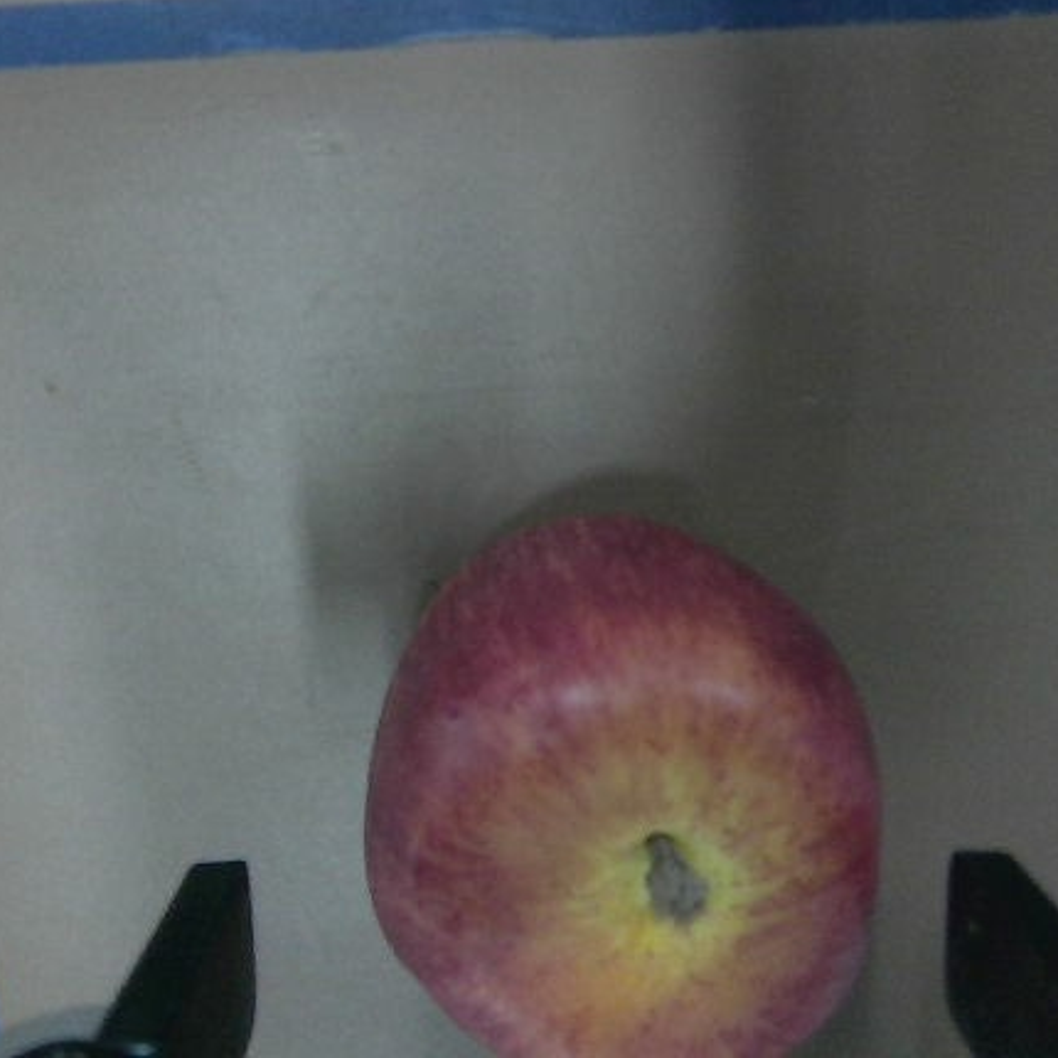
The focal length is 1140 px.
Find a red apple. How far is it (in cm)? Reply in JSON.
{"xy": [626, 793], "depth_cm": 14.3}
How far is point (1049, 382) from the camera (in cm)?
18.9
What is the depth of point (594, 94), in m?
0.18
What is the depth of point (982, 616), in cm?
19.7
